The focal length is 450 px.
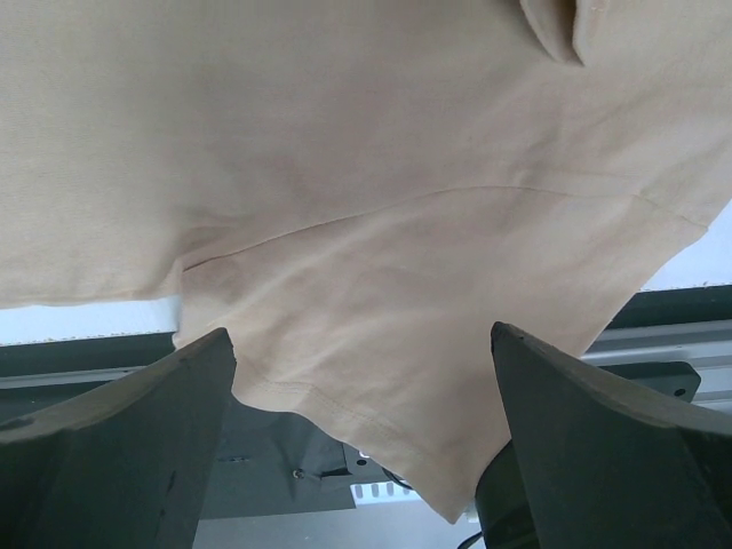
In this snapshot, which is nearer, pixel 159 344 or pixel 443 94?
pixel 443 94

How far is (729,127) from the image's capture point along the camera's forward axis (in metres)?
0.168

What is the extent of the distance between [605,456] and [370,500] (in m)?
0.258

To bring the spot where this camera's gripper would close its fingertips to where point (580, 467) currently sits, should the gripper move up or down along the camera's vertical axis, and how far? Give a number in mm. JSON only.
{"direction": "down", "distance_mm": 20}

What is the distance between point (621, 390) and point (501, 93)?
0.114 m

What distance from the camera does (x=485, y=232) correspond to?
0.191 meters

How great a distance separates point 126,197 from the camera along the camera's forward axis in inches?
7.11

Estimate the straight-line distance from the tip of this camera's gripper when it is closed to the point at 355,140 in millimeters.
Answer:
73

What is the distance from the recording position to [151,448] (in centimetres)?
9.1

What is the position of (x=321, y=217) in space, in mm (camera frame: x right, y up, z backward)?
(-19, 27, -186)

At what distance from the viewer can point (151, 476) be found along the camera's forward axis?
91mm

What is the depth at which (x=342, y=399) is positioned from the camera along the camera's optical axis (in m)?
0.244

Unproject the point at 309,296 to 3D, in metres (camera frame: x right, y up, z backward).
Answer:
(-0.027, -0.007, -0.209)

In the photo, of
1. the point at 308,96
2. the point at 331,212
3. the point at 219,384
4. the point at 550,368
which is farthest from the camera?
the point at 331,212

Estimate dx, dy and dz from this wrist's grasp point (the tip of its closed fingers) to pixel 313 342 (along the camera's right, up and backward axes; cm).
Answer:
(-2.5, -1.3, -7.3)

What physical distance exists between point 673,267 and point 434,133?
5.28 inches

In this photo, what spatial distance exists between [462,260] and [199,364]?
0.405 ft

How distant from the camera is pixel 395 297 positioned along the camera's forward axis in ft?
0.691

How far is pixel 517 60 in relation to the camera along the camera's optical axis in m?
0.152

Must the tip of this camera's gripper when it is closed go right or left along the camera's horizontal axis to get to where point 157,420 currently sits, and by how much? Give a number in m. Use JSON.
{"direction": "left", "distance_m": 0.043}

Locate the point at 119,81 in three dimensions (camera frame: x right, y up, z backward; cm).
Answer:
(-8.7, 7.0, -15.4)

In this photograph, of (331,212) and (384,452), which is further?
(384,452)

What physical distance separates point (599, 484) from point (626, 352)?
0.186 metres

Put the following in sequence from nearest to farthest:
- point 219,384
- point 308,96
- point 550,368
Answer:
point 550,368 → point 219,384 → point 308,96

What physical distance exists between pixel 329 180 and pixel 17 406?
0.729 ft

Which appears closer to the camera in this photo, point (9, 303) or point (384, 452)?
point (9, 303)

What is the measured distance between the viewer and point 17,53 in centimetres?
14.9
